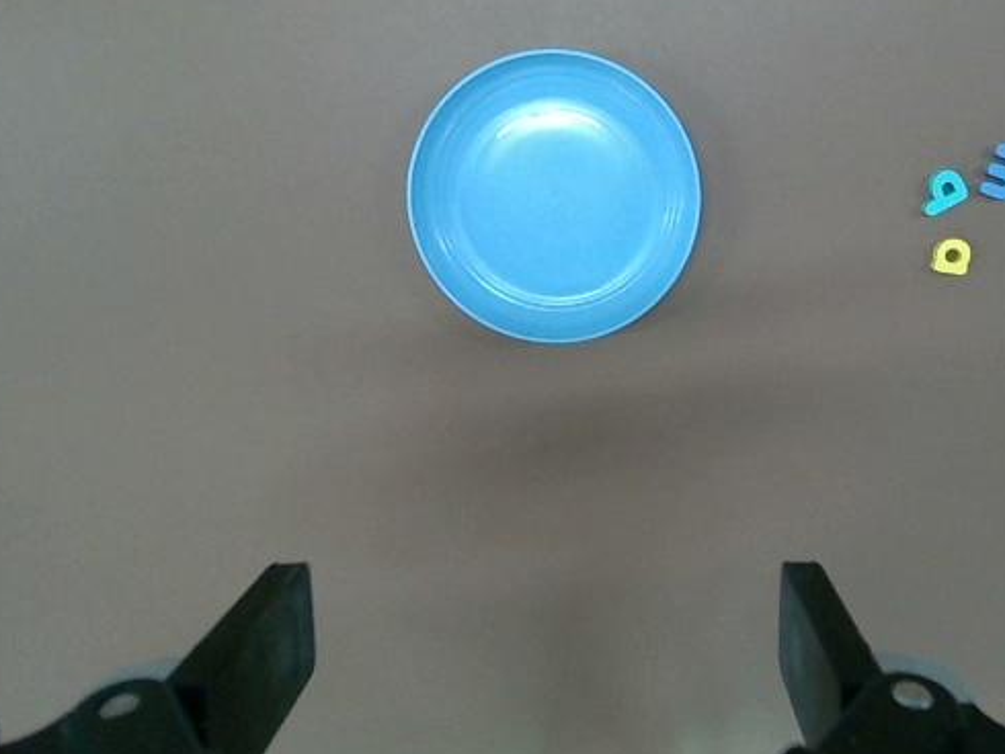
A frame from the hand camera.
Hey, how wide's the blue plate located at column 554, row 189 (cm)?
Just about 19.5 centimetres.
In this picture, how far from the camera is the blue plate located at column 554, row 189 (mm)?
547 millimetres from the camera.
